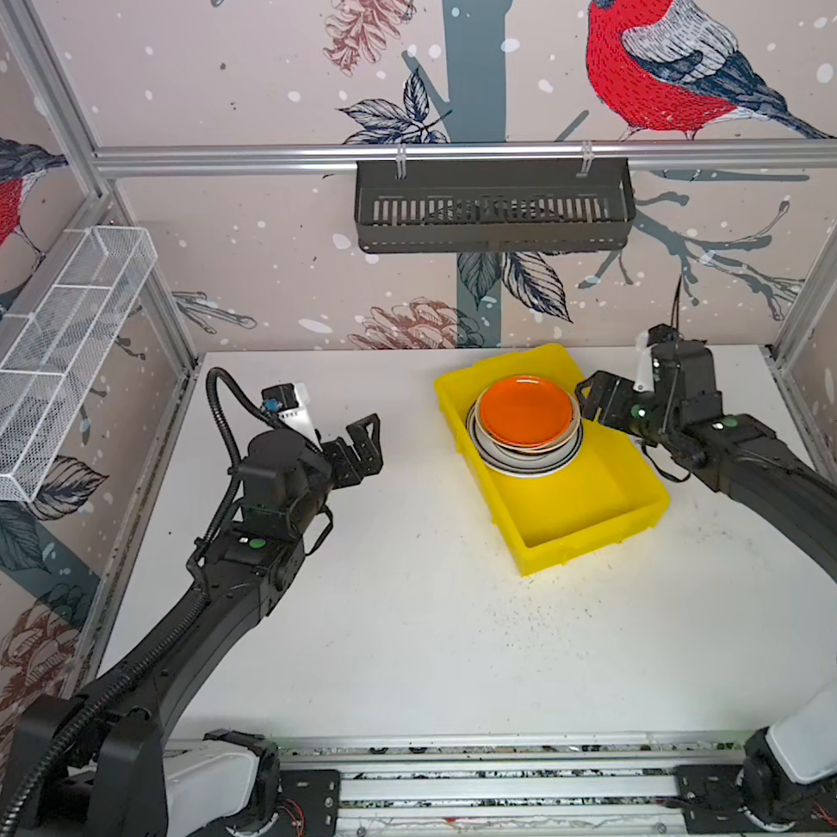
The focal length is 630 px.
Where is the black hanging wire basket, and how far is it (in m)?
(406, 207), 0.969 m
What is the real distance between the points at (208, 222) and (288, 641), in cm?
70.1
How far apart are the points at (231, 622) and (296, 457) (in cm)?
16.6
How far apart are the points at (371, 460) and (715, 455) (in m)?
0.386
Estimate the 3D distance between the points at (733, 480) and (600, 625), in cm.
37.6
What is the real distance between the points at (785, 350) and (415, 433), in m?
0.767
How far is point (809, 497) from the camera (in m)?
0.550
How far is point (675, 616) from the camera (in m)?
0.912
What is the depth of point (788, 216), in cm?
107.1
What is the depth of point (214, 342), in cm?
126.9
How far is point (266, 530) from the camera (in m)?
0.652
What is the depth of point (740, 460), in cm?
60.9
